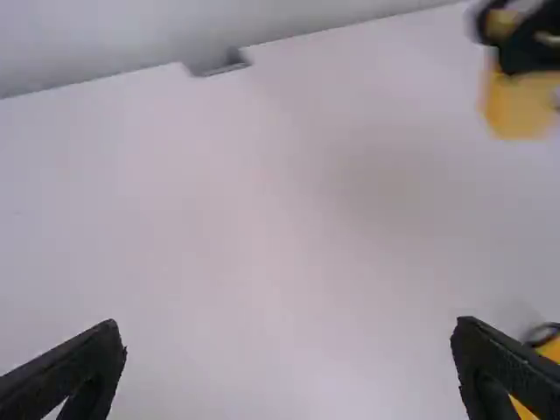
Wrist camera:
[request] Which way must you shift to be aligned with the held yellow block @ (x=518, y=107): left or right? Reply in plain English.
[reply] Horizontally, the held yellow block @ (x=518, y=107) is offset from the gripper to the right.
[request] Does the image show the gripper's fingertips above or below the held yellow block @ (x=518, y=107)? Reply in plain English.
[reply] The gripper's fingertips appear below the held yellow block @ (x=518, y=107) in the image.
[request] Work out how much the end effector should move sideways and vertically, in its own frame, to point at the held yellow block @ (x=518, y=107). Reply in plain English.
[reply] To center the held yellow block @ (x=518, y=107) on the tool axis, the gripper moves 0.099 m to the right and 0.050 m up.
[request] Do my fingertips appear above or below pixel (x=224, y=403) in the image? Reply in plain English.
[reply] The fingertips appear above pixel (x=224, y=403) in the image.
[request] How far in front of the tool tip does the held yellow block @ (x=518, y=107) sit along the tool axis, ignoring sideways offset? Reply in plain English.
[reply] Moving straight along its axis, the tool tip reaches the level of the held yellow block @ (x=518, y=107) after 0.080 m.
